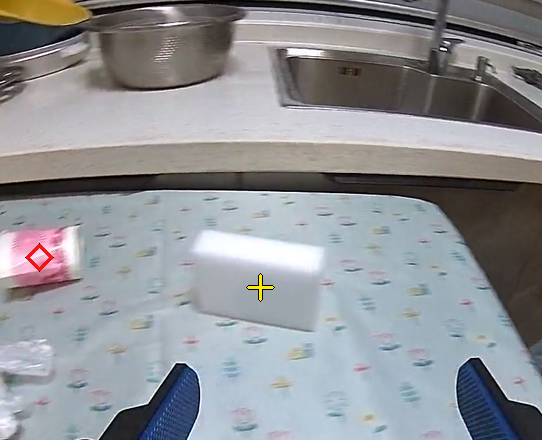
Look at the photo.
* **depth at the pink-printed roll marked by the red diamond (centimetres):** 34.9
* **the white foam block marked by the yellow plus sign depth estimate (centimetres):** 31.6
